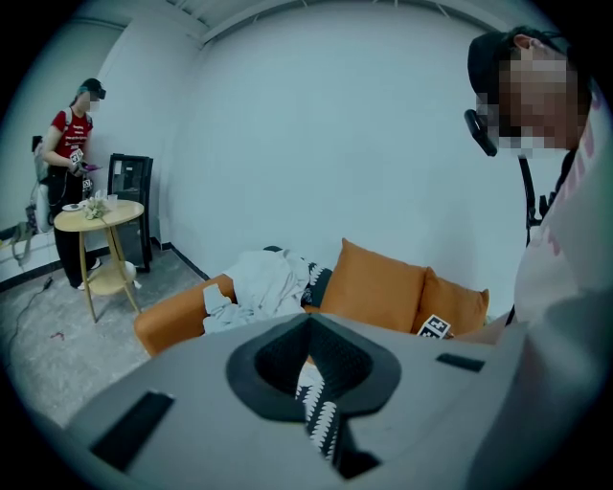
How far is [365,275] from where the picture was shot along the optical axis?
0.49 metres

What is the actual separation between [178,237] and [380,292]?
165.1 centimetres

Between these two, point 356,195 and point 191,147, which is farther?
point 191,147

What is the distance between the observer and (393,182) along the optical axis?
0.48m

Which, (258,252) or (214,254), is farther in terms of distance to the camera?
(214,254)

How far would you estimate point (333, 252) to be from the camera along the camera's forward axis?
2.066 ft

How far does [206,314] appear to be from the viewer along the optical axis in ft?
1.51

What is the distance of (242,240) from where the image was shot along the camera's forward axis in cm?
80.2

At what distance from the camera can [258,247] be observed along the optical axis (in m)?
0.77

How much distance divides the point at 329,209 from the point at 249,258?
16.09 inches

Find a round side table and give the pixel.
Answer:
[117, 216]

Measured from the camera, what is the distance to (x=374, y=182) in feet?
1.68

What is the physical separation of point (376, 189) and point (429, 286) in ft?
1.37

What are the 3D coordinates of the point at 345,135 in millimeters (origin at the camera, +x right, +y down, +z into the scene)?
(158, -454, 505)

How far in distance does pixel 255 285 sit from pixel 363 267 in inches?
16.01

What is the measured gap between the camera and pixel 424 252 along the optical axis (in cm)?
48.5

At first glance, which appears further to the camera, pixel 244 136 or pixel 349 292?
pixel 244 136

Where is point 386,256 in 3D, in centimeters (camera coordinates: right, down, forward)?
(31.8, 5.2, 53.4)
